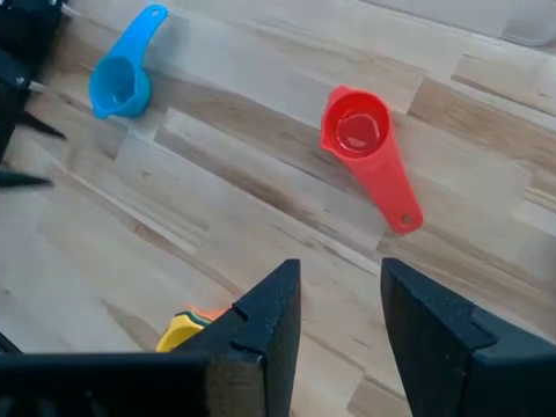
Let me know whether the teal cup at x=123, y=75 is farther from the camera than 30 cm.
yes

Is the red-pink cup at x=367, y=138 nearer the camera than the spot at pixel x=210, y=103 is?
yes

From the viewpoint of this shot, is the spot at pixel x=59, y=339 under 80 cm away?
yes

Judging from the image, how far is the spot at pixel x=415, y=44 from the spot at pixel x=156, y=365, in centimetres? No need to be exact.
37 cm

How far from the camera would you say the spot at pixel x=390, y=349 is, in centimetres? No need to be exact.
32 cm

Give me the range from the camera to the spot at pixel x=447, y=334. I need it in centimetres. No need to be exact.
6 cm

